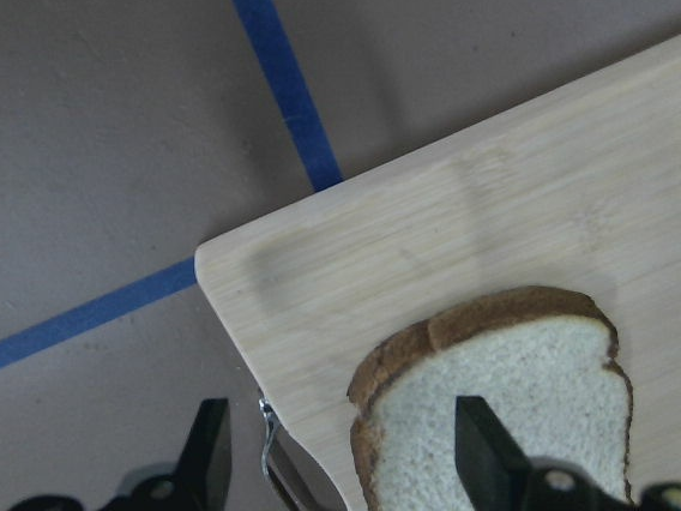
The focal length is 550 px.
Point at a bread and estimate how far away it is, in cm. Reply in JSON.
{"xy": [532, 349], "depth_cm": 18.4}
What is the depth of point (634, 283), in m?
0.196
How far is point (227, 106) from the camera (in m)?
0.160
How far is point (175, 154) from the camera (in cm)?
16.4
